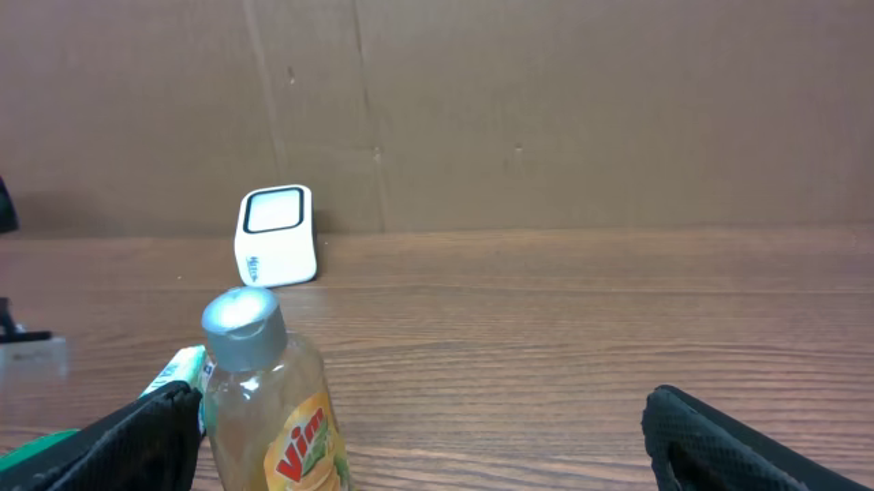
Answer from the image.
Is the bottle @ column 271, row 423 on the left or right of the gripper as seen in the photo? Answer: Left, I think.
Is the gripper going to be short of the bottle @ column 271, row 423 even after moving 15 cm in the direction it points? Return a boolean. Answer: False
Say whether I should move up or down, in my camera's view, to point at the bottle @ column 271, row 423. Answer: Down, as the camera sees it.
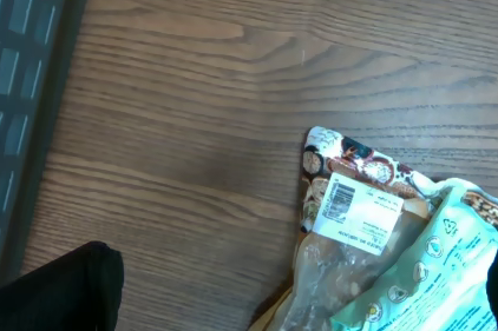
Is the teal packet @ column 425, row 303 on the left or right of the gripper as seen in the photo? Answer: Right, I think.
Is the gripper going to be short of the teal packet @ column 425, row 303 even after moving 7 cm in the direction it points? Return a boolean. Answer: True
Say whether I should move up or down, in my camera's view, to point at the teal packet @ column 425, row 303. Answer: Down, as the camera sees it.
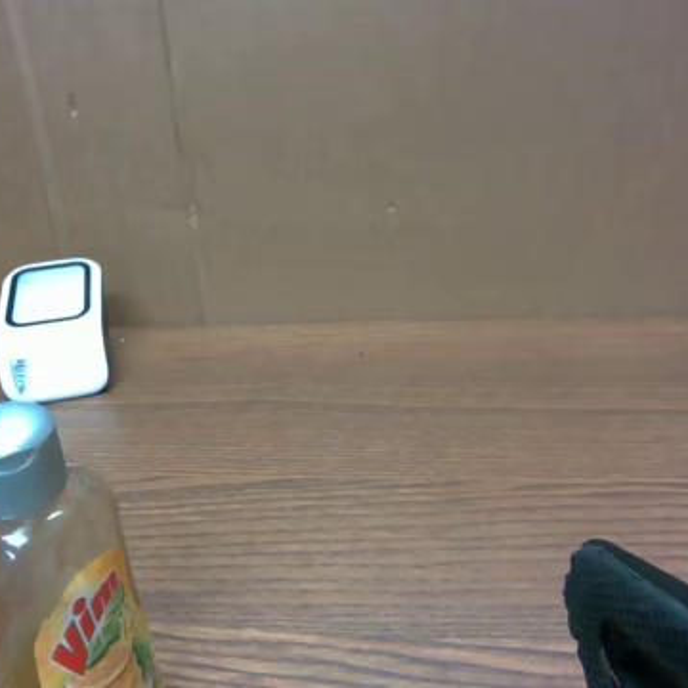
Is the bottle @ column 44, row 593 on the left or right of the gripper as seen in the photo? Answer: Left, I think.
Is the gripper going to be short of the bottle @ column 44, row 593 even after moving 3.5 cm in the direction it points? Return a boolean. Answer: True
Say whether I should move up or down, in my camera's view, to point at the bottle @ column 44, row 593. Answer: Down, as the camera sees it.
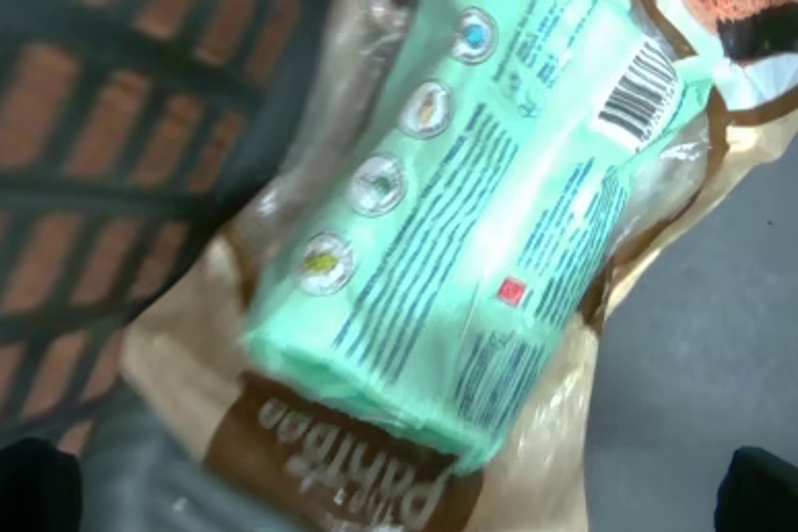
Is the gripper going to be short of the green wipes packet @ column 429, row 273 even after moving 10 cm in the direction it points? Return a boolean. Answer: False
